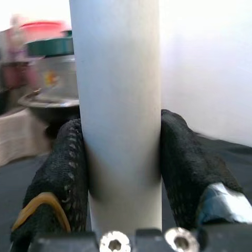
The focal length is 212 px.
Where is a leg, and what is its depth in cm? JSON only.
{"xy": [117, 105], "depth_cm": 7.1}
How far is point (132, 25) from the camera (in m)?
0.07
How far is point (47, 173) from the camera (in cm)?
6.0
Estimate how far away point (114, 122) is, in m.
0.07
